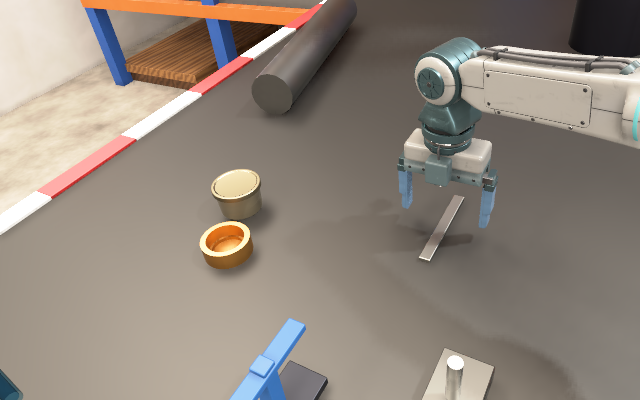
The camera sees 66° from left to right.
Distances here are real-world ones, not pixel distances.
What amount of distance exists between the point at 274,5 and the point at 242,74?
1.338 m

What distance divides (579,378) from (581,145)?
492mm

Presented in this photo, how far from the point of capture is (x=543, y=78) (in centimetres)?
49.4

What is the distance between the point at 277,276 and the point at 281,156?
32.6 cm

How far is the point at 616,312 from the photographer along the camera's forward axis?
2.043 feet

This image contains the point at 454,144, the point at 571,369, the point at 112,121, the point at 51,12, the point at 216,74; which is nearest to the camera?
the point at 571,369

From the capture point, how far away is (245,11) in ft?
8.397

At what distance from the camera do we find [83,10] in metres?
3.694

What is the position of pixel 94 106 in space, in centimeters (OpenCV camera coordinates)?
(-151.1, -62.6, 331.6)

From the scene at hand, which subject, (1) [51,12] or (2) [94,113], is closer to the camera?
(2) [94,113]

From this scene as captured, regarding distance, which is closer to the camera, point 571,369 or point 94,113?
point 571,369

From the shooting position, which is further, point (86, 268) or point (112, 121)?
point (112, 121)

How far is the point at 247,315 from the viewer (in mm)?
690

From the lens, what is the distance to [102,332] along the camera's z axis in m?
0.697

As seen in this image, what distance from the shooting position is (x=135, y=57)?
11.639 feet

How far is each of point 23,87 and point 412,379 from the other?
3.736 metres

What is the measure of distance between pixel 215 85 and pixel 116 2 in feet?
7.163

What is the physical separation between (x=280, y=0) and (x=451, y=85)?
2105mm

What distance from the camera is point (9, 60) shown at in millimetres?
3332

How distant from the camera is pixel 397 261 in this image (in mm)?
735

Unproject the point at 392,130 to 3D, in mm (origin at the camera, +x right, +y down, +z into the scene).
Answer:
(150, -144, 1022)

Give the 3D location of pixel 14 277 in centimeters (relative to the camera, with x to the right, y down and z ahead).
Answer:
(-50.0, 12.7, 80.9)

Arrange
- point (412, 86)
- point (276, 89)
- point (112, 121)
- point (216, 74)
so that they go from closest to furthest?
point (276, 89) → point (412, 86) → point (216, 74) → point (112, 121)
